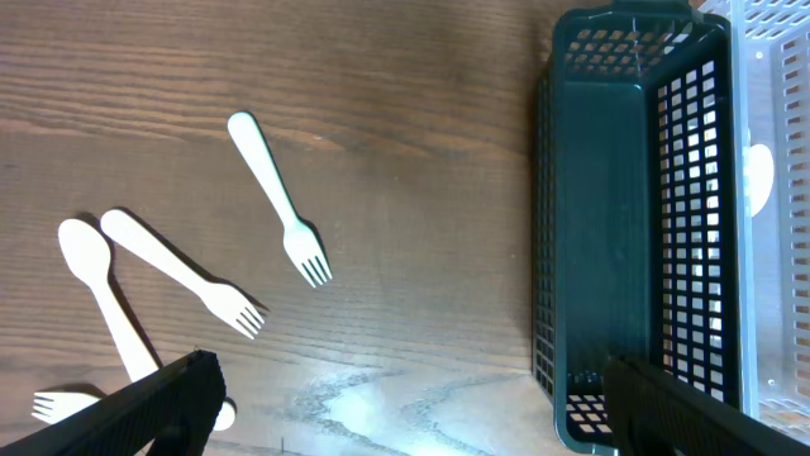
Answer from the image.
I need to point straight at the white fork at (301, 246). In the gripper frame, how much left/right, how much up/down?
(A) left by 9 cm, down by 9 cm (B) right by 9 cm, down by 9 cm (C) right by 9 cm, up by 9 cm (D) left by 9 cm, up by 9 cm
(A) left by 9 cm, down by 9 cm
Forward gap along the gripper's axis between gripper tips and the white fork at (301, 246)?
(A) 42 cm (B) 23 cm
(B) 23 cm
